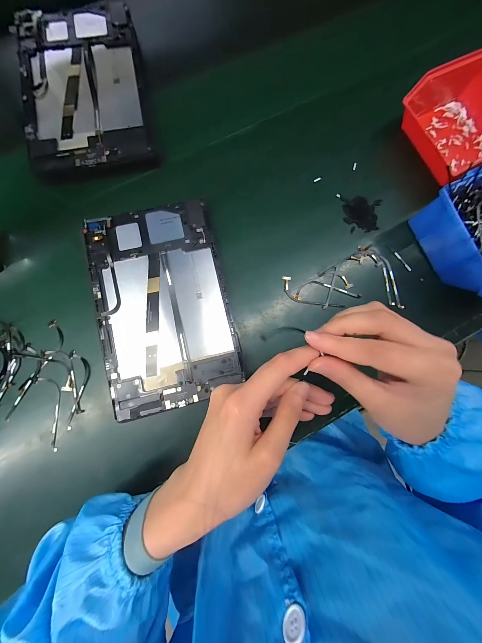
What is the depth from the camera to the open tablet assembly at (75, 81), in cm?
31.4
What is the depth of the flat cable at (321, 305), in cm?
30.8
